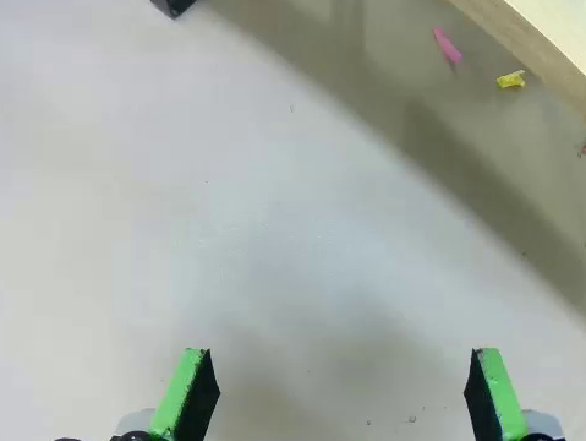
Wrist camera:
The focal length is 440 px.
Input: Has the spot at pixel (113, 199) got more than 44 cm of space between it and the camera?
Output: No
Input: How far from the camera would you say the spot at pixel (348, 108) is? A rough figure will do. Reply in plain English.
Output: Along the camera's viewing axis, the spot at pixel (348, 108) is 25 cm out.
Input: How far off is the spot at pixel (295, 206) from whoever took this picture? A rough figure will do. Reply in plain English.
Output: The spot at pixel (295, 206) is at a depth of 24 cm.
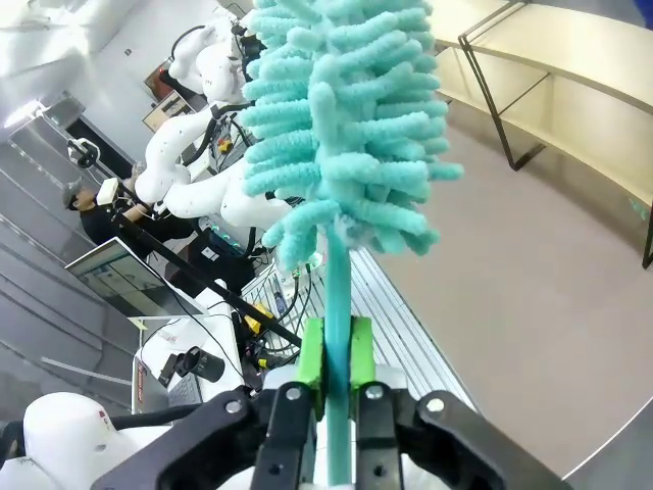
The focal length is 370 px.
Input: Has the spot at pixel (383, 168) got more than 6.1 cm of space between it and the camera?
Output: Yes
Input: How far from the camera would you say the spot at pixel (239, 233) is? A rough figure will do. Reply in plain English.
Output: Along the camera's viewing axis, the spot at pixel (239, 233) is 268 cm out.
Input: How far off is the spot at pixel (47, 142) from whoever took this picture? A rough figure will do. Reply in plain English.
Output: The spot at pixel (47, 142) is at a depth of 372 cm.
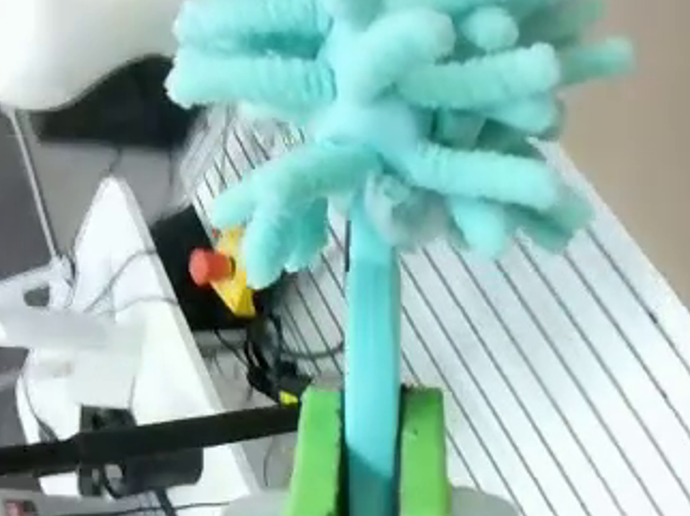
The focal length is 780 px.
Input: Has the spot at pixel (39, 380) got more than 200 cm of space between it and the camera?
Output: No
Input: How far from the camera would you say the spot at pixel (526, 433) is? A rough figure will do. Reply in plain English.
Output: Along the camera's viewing axis, the spot at pixel (526, 433) is 66 cm out.
Input: How far off is the spot at pixel (378, 332) from whoever took this picture? A rough figure will do. Reply in plain English.
Output: The spot at pixel (378, 332) is at a depth of 13 cm.
